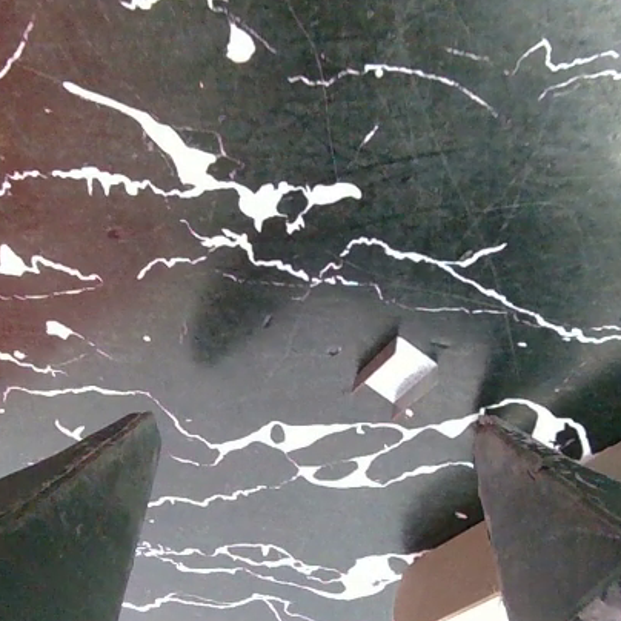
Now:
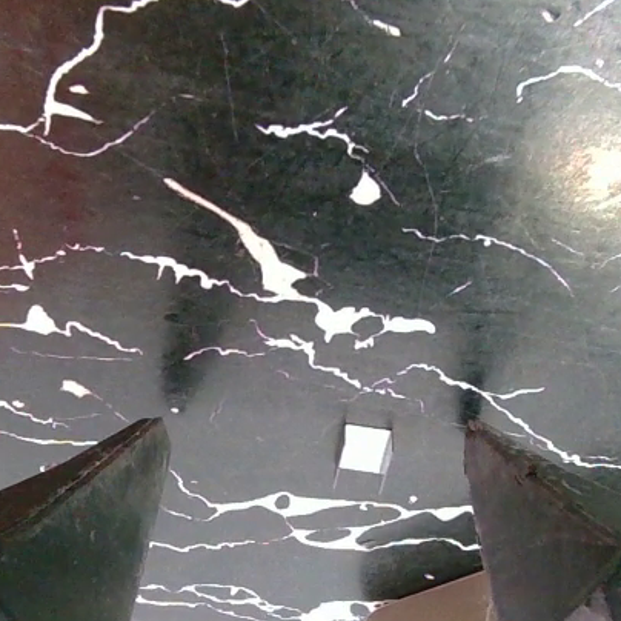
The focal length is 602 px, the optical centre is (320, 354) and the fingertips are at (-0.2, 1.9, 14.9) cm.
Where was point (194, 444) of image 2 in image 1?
[175, 375]
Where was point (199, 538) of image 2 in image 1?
[213, 488]
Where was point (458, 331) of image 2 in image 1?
[386, 189]
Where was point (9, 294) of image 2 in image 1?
out of view
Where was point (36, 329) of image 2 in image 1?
[11, 271]
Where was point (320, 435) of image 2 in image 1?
[288, 345]
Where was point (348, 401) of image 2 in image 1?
[302, 299]
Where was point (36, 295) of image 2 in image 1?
[1, 235]
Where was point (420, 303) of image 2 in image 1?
[335, 164]
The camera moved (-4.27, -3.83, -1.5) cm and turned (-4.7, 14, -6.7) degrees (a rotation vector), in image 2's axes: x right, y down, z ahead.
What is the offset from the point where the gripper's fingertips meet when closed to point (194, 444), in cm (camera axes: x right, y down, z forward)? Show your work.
Same point in image 1: (175, 375)
Lens distortion: small
Without the rotation = (175, 375) rotated by (4.7, -14, 6.7) degrees = (7, 297)
Parallax in x = 7 - 194 = -187 px
Pixels from centre = 7 - 320 = -313 px
Depth = (focal length * move right - pixels from centre * move ahead) / parallax = (602 * (-4.27) - (-313) * (-1.5)) / (-187) = (-2570.54 - 469.5) / (-187) = -3040.04 / (-187) = 16.3 cm
Right of the camera = (x - centre x) * depth / focal length = (194 - 320) * 16.3 / 602 = -3.4 cm
Down from the camera = (y - centre y) * depth / focal length = (444 - 354) * 16.3 / 602 = 2.4 cm
Offset = (right, down, depth) - fingertips = (-3.4, 2.4, 16.3) - (-0.2, 1.9, 14.9) = (-3.2, 0.5, 1.4) cm
Between the fingers? maybe
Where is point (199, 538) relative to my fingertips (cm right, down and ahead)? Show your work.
Same point in image 1: (213, 488)
Lens distortion: small
Without the rotation = (213, 488) rotated by (4.7, -14, 6.7) degrees = (41, 422)
Parallax in x = 41 - 199 = -158 px
Pixels from centre = 41 - 320 = -279 px
Depth = (focal length * move right - pixels from centre * move ahead) / parallax = (602 * (-4.27) - (-279) * (-1.5)) / (-158) = (-2570.54 - 418.5) / (-158) = -2989.04 / (-158) = 18.9 cm
Right of the camera = (x - centre x) * depth / focal length = (199 - 320) * 18.9 / 602 = -3.8 cm
Down from the camera = (y - centre y) * depth / focal length = (538 - 354) * 18.9 / 602 = 5.8 cm
Offset = (right, down, depth) - fingertips = (-3.8, 5.8, 18.9) - (-0.2, 1.9, 14.9) = (-3.6, 3.9, 4.0) cm
Between the fingers? no
